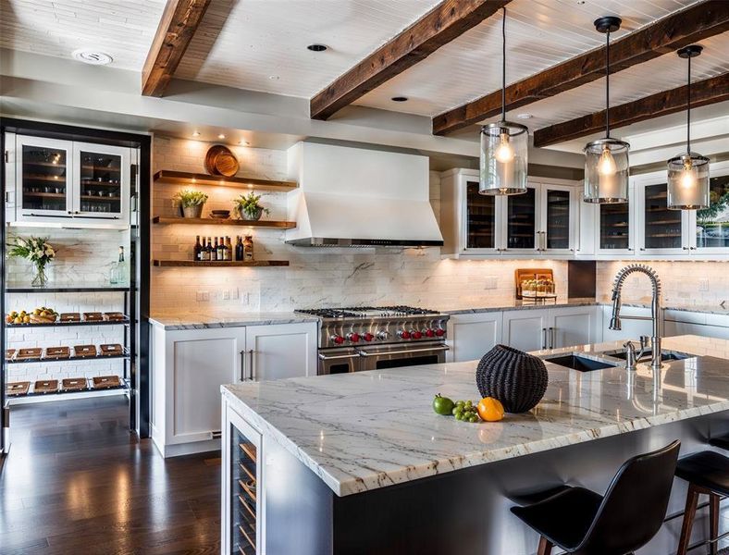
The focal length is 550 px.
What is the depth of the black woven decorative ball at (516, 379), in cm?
186.0
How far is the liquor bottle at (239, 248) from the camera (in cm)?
460.2
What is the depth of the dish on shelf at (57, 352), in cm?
441.8
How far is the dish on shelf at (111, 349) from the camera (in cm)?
454.1
